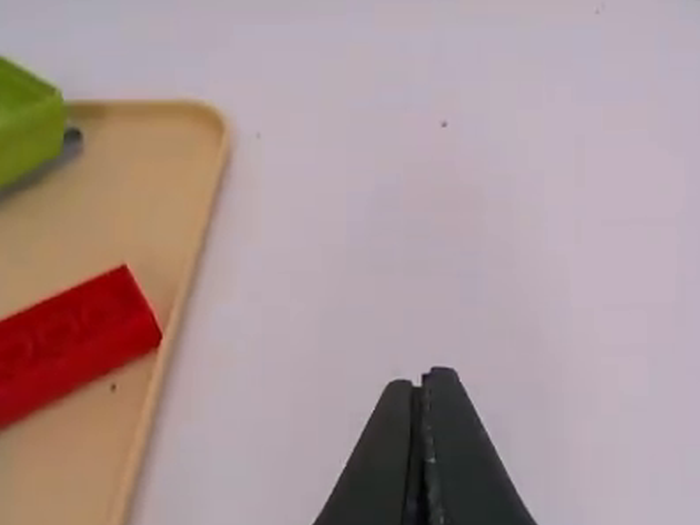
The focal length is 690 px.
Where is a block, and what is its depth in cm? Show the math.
Pixel: (75, 336)
Edge pixels: (37, 304), (78, 386)
Size in the image = √((78 − 37)² + (386 − 304)²) = 92 px
Physical size ≈ 3.6 cm
Distance = focal length × physical size ÷ size in the image = 690 × 3.6 ÷ 92 = 27.0 cm
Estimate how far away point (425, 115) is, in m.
0.404
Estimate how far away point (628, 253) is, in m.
0.322
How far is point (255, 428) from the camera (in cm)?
25.7
